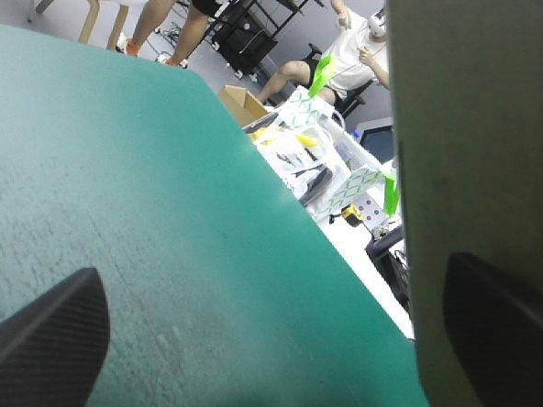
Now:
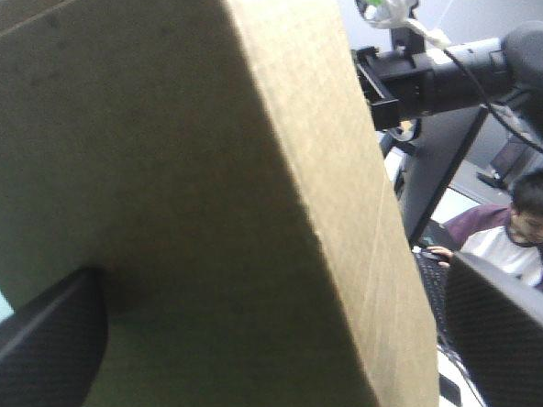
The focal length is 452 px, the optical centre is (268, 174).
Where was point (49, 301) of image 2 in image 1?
on the gripper
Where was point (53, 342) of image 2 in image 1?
on the gripper
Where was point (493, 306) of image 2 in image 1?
on the gripper
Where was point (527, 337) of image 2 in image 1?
on the gripper
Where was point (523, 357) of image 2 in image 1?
on the gripper
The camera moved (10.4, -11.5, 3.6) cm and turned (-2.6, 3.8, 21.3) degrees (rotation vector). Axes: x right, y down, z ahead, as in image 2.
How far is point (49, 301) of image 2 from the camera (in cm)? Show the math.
Same point in image 1: it moves with the camera, so can't triangulate
Depth by eye: about 9.7 cm
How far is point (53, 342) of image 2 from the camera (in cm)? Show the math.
Same point in image 1: it moves with the camera, so can't triangulate
Depth by eye: about 9.4 cm
